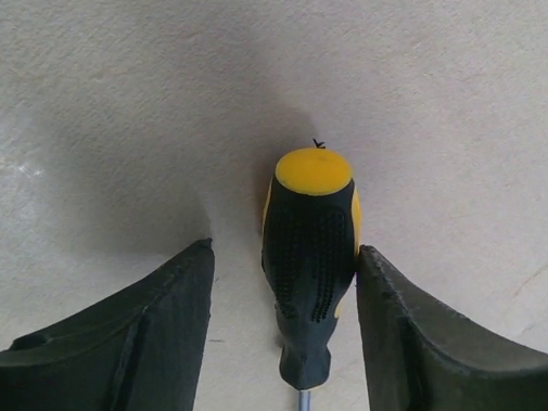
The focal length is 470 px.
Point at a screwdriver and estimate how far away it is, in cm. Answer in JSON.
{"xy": [310, 242], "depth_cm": 12.9}
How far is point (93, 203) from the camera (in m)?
0.128
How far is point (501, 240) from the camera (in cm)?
21.2
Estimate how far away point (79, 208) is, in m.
0.127
